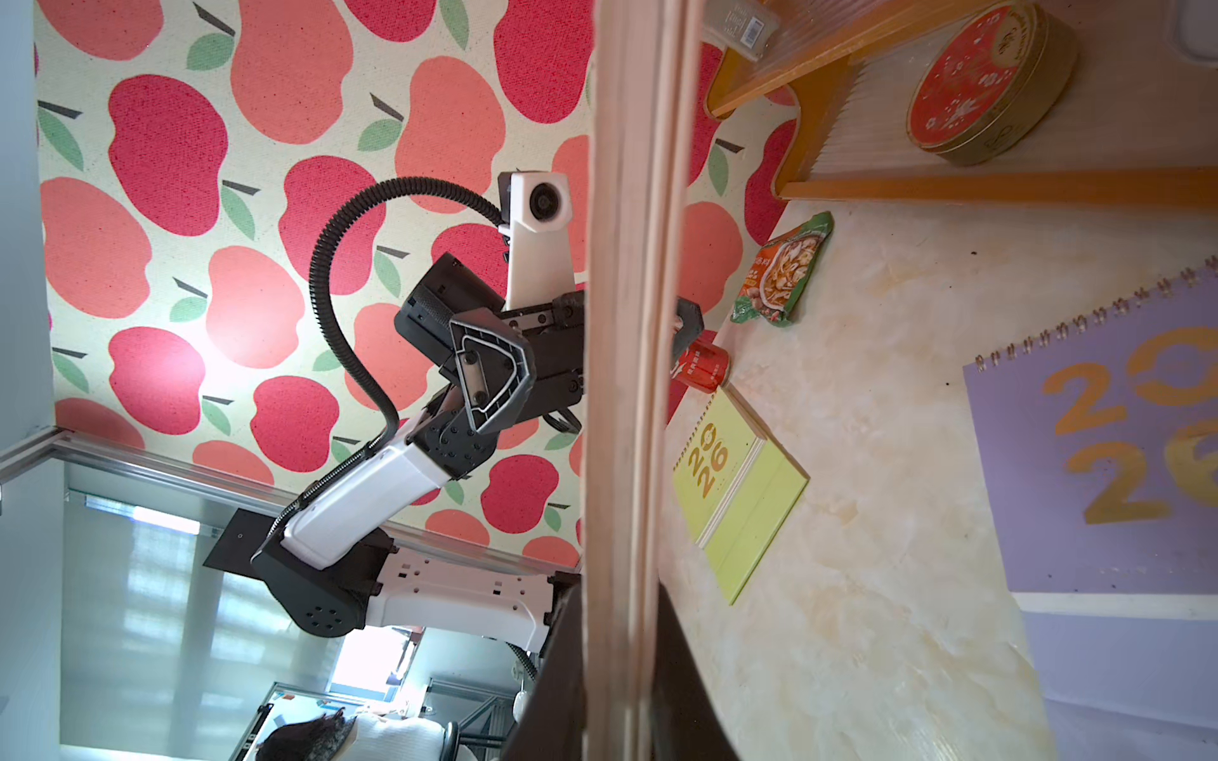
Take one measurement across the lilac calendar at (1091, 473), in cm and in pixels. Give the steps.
Real span: about 14.2 cm
Edge pixels: (1091, 312), (1091, 592)
Span in pixels = 592 - 312 = 280 px
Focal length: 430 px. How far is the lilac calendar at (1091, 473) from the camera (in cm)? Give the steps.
Depth = focal length * real span / span in pixels = 430 * 14.2 / 280 = 21.8 cm
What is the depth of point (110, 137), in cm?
55.7
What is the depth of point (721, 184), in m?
0.665
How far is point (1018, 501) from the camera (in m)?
0.245
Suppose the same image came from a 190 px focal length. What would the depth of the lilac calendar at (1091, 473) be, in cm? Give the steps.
Depth = focal length * real span / span in pixels = 190 * 14.2 / 280 = 9.6 cm
